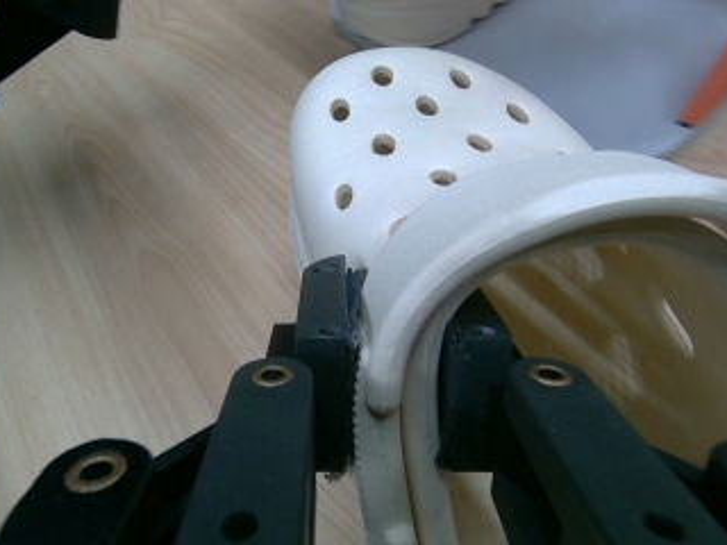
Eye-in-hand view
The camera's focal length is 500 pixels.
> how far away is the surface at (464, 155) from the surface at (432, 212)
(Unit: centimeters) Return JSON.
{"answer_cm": 3.0}
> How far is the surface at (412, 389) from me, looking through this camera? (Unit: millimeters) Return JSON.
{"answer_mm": 82}
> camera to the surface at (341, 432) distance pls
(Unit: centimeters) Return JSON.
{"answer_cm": 7.7}
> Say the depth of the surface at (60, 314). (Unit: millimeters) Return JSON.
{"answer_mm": 275}
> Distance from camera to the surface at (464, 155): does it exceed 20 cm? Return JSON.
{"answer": false}
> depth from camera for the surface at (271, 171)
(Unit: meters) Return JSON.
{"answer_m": 0.285}
